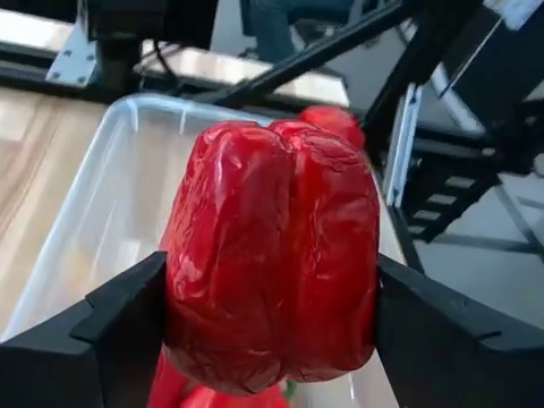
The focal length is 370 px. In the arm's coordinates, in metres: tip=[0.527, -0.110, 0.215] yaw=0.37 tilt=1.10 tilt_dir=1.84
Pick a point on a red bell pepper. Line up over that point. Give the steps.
Red bell pepper: at (271, 255)
Where the gripper would land: (267, 271)
Gap right in the picture: about -0.005 m
Gap up in the picture: about -0.009 m, after correcting for the viewing angle (in raw pixels, the point is above the landing spot)
Picture right, in the arm's axes = (cos(yaw), sin(yaw)) = (cos(0.37), sin(0.37)) = (0.932, 0.362)
Picture up, in the arm's axes = (-sin(yaw), cos(yaw)) = (-0.362, 0.932)
Move = gap right * picture right + gap up * picture up = -0.005 * (0.932, 0.362) + (-0.009) * (-0.362, 0.932) = (-0.001, -0.010) m
Goal = tip + move = (0.527, -0.110) + (-0.001, -0.010) = (0.526, -0.120) m
Length of the move = sqrt((-0.001)^2 + (-0.010)^2) = 0.010 m
Lined up before moving (within 0.02 m)? 0.010 < 0.02, so yes
